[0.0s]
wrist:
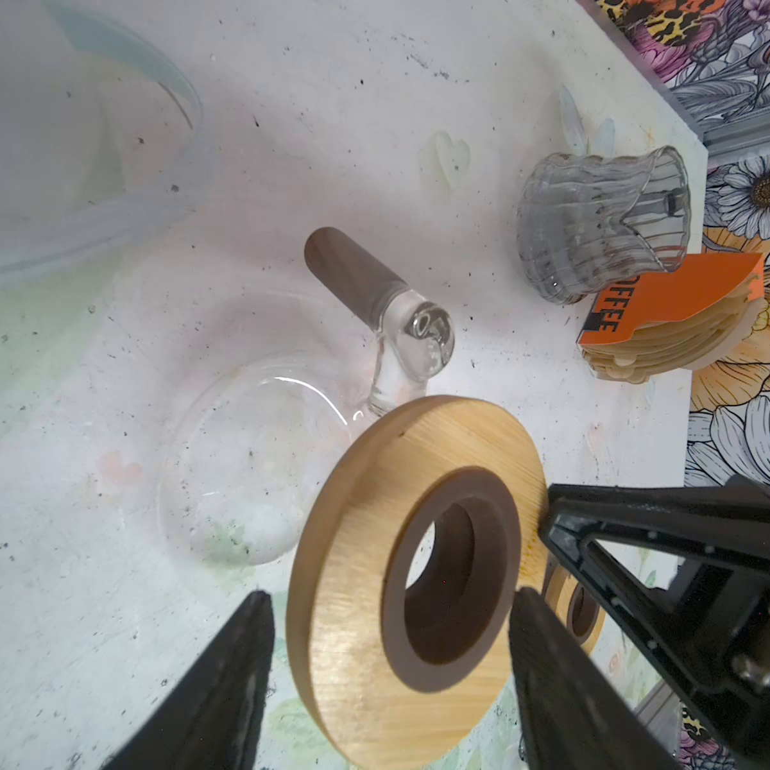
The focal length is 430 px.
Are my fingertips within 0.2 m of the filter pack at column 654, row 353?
no
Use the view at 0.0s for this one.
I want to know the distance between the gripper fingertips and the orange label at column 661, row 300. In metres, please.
0.385 m
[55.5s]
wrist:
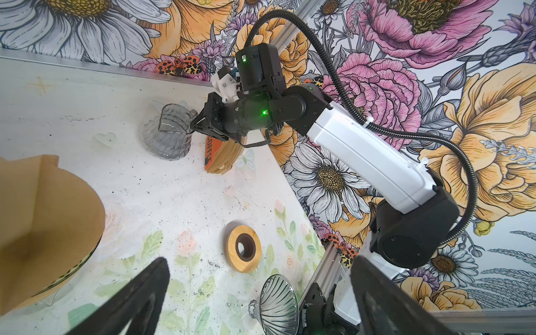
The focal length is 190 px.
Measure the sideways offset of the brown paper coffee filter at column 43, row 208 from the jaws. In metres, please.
0.198 m left
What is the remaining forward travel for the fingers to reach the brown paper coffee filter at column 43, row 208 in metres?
0.077 m
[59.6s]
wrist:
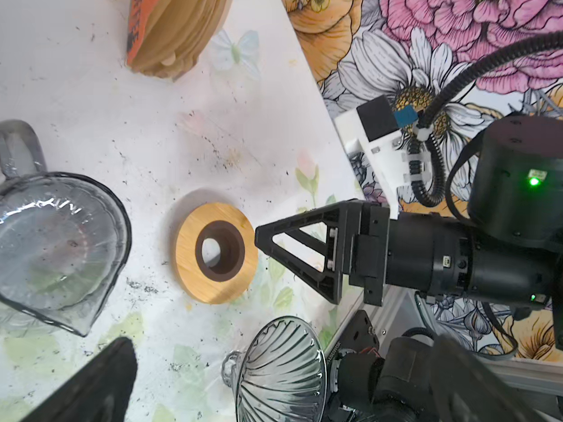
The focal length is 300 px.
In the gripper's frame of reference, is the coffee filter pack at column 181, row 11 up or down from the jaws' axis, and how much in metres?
0.094 m up
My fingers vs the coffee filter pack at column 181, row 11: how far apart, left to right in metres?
0.102 m left
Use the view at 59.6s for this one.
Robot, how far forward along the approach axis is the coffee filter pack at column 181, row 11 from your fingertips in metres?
0.294 m
